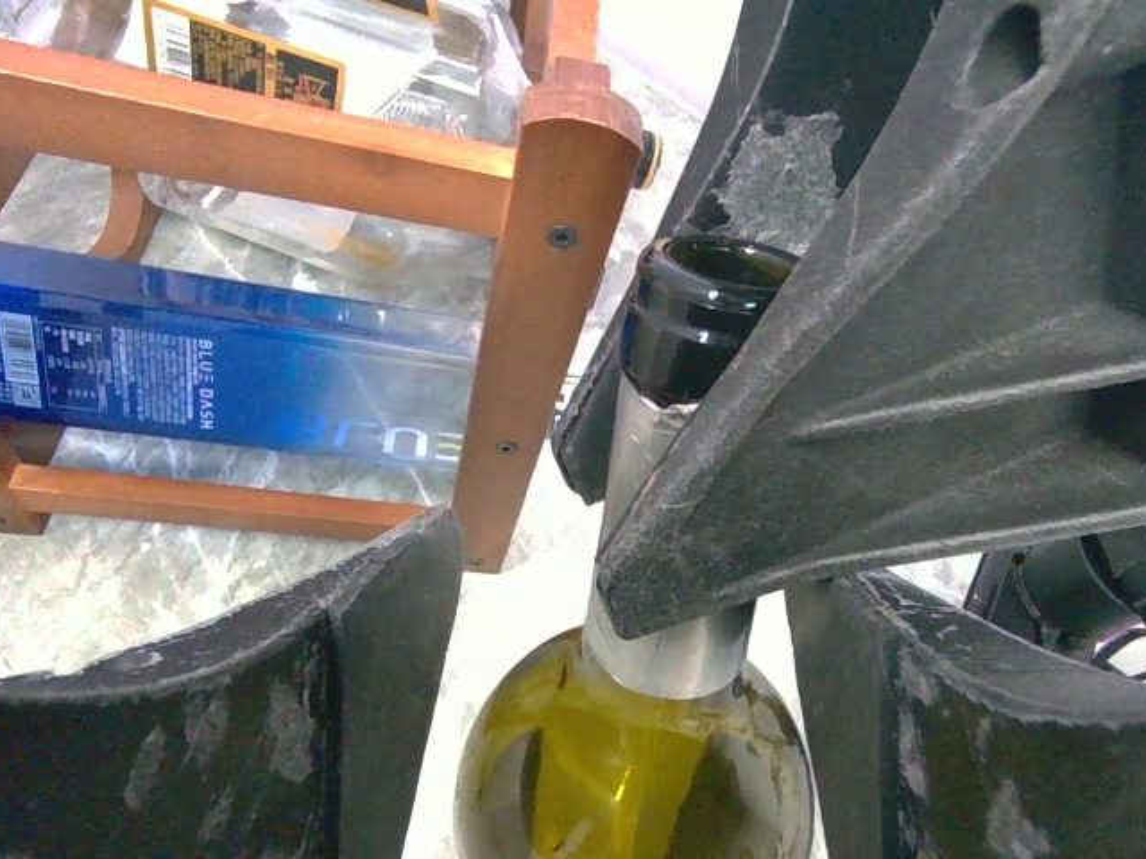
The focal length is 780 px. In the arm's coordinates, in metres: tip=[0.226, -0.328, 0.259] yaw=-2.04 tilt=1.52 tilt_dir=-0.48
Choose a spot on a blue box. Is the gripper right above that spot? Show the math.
Blue box: pixel (201, 358)
Spot straight below the gripper: (619, 524)
Error right in the picture ≈ -0.143 m
Error up in the picture ≈ 0.138 m
Picture right, in the arm's axes = (cos(yaw), sin(yaw)) = (cos(-2.04), sin(-2.04)) = (-0.452, -0.892)
Picture up, in the arm's axes = (-sin(yaw), cos(yaw)) = (0.892, -0.452)
Move = error right · picture right + error up · picture up = -0.143 · (-0.452, -0.892) + 0.138 · (0.892, -0.452) = (0.188, 0.065) m
New position = tip + move = (0.226, -0.328) + (0.188, 0.065) = (0.414, -0.263) m
Distance to move = √(0.188² + 0.065²) = 0.199 m
Lined up (within 0.02 m)? 0.199 ≥ 0.02, so no
